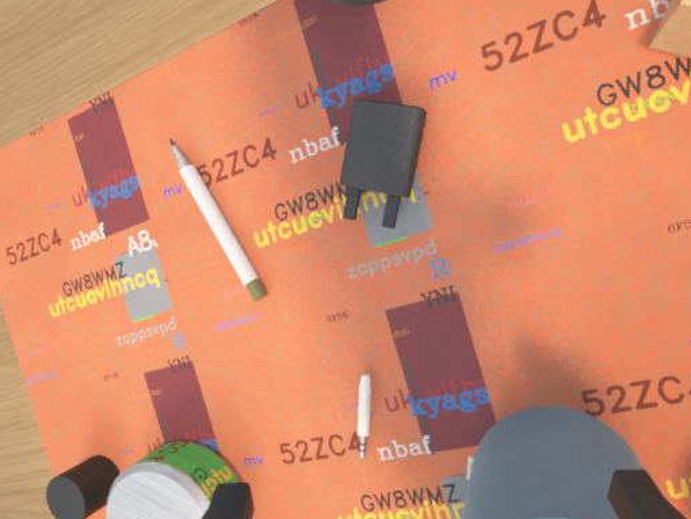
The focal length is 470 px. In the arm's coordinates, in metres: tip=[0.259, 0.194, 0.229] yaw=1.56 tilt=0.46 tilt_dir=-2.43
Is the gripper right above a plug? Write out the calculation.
Plug: pixel (363, 412)
Where the gripper would land: (487, 325)
Offset right in the picture ≈ -0.066 m
Offset up in the picture ≈ -0.050 m
Picture right, in the arm's axes = (cos(yaw), sin(yaw)) = (cos(1.56), sin(1.56)) = (0.011, 1.000)
Picture up, in the arm's axes = (-sin(yaw), cos(yaw)) = (-1.000, 0.011)
Move = offset right × picture right + offset up × picture up = -0.066 × (0.011, 1.000) + (-0.050) × (-1.000, 0.011) = (0.049, -0.067) m
New position = tip + move = (0.259, 0.194) + (0.049, -0.067) = (0.308, 0.127) m
Length of the move = √(0.049² + (-0.067)²) = 0.083 m
Lined up (within 0.02 m)? 0.083 ≥ 0.02, so no
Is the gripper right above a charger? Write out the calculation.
Charger: pixel (381, 153)
Where the gripper would land: (487, 325)
Offset right in the picture ≈ -0.050 m
Offset up in the picture ≈ 0.088 m
Picture right, in the arm's axes = (cos(yaw), sin(yaw)) = (cos(1.56), sin(1.56)) = (0.011, 1.000)
Picture up, in the arm's axes = (-sin(yaw), cos(yaw)) = (-1.000, 0.011)
Move = offset right × picture right + offset up × picture up = -0.050 × (0.011, 1.000) + 0.088 × (-1.000, 0.011) = (-0.089, -0.049) m
New position = tip + move = (0.259, 0.194) + (-0.089, -0.049) = (0.170, 0.145) m
Length of the move = √((-0.089)² + (-0.049)²) = 0.102 m
Lined up (within 0.02 m)? 0.102 ≥ 0.02, so no
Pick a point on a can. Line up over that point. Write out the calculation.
Can: pixel (161, 506)
Where the gripper would land: (487, 325)
Offset right in the picture ≈ -0.183 m
Offset up in the picture ≈ -0.107 m
Picture right, in the arm's axes = (cos(yaw), sin(yaw)) = (cos(1.56), sin(1.56)) = (0.011, 1.000)
Picture up, in the arm's axes = (-sin(yaw), cos(yaw)) = (-1.000, 0.011)
Move = offset right × picture right + offset up × picture up = -0.183 × (0.011, 1.000) + (-0.107) × (-1.000, 0.011) = (0.105, -0.184) m
New position = tip + move = (0.259, 0.194) + (0.105, -0.184) = (0.364, 0.010) m
Length of the move = √(0.105² + (-0.184)²) = 0.212 m
Lined up to begin with (within 0.02 m)? 0.212 ≥ 0.02, so no
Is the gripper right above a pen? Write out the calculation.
Pen: pixel (220, 226)
Where the gripper would land: (487, 325)
Offset right in the picture ≈ -0.151 m
Offset up in the picture ≈ 0.054 m
Picture right, in the arm's axes = (cos(yaw), sin(yaw)) = (cos(1.56), sin(1.56)) = (0.011, 1.000)
Picture up, in the arm's axes = (-sin(yaw), cos(yaw)) = (-1.000, 0.011)
Move = offset right × picture right + offset up × picture up = -0.151 × (0.011, 1.000) + 0.054 × (-1.000, 0.011) = (-0.056, -0.150) m
New position = tip + move = (0.259, 0.194) + (-0.056, -0.150) = (0.203, 0.044) m
Length of the move = √((-0.056)² + (-0.150)²) = 0.160 m
Lined up (within 0.02 m)? 0.160 ≥ 0.02, so no
